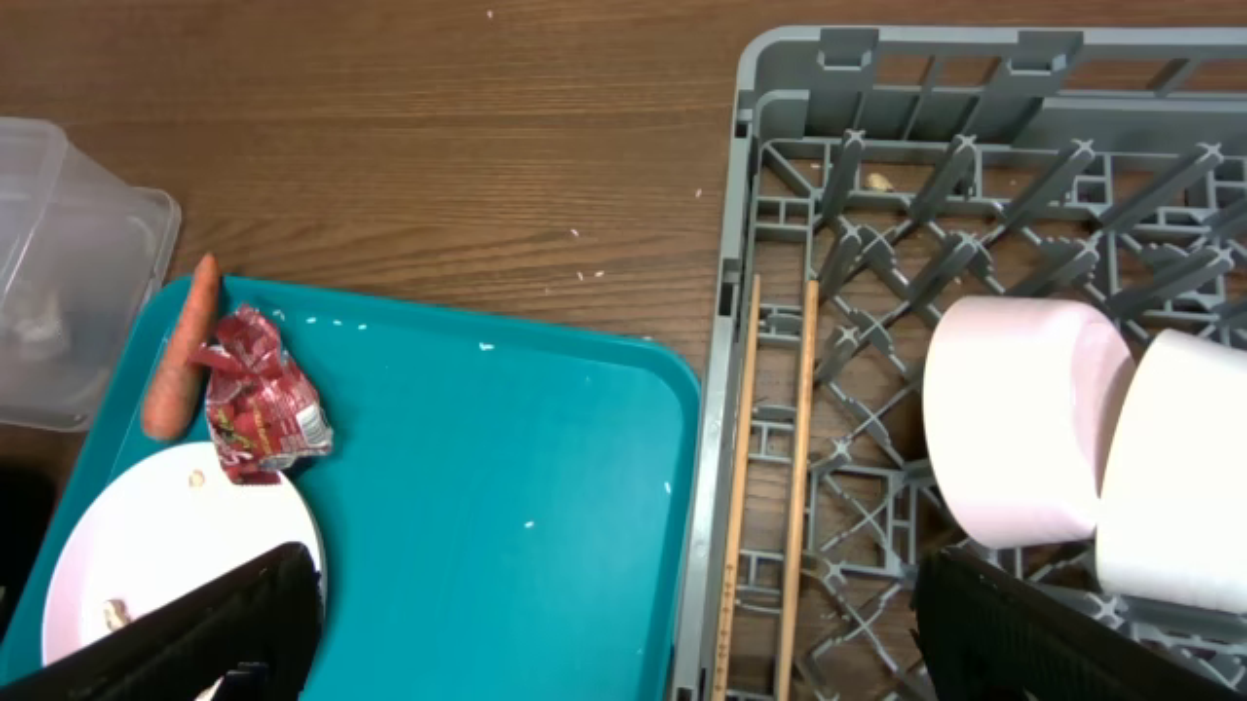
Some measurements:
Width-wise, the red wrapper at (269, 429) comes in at 6 cm.
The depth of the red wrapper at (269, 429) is 40 cm.
